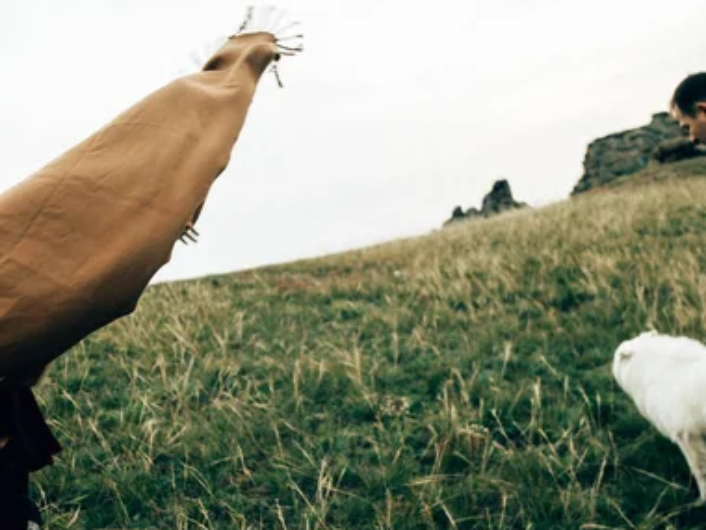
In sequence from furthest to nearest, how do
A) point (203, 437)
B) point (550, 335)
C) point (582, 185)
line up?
point (582, 185)
point (550, 335)
point (203, 437)

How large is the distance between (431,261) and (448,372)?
465 cm

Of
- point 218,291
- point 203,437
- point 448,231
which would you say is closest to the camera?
point 203,437

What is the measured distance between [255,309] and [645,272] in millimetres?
5124

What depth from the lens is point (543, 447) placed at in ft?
11.6

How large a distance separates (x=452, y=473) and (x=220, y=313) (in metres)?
4.67

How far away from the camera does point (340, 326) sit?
6.50 meters

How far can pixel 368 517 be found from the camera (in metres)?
3.05

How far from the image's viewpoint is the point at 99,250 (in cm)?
170

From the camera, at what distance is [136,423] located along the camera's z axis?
171 inches

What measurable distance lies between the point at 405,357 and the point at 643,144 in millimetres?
35820

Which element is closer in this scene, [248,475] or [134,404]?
[248,475]

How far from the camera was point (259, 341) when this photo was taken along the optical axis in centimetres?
611

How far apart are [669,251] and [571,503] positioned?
5.68 m

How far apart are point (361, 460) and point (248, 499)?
2.69ft

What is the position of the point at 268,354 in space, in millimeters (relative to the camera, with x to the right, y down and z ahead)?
(-950, 990, 5726)

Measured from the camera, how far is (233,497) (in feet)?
10.8

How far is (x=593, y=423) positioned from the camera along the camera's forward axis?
12.6 ft

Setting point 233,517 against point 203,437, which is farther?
point 203,437

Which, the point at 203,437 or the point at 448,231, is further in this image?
the point at 448,231

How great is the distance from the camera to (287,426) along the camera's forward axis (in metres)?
4.12

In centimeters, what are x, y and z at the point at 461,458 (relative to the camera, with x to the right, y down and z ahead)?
(71, 128, 351)

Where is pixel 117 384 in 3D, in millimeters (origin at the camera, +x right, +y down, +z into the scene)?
(-2423, 1223, 5205)
